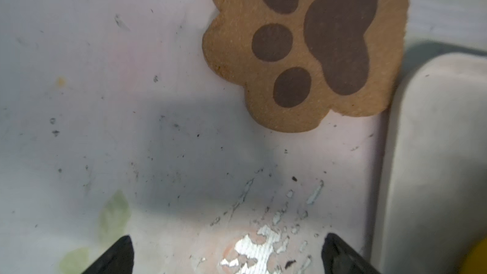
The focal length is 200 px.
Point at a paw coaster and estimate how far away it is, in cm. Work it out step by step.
Position in the image: (307, 29)
Endpoints: (215, 18), (403, 39)
Span in pixels = √((403 − 215)² + (39 − 18)²) = 189 px
Real span ≈ 11.9 cm
Distance = focal length × real span / span in pixels = 200 × 11.9 / 189 = 12.6 cm
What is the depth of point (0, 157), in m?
0.11
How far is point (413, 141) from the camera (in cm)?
13.2
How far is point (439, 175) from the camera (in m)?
0.13
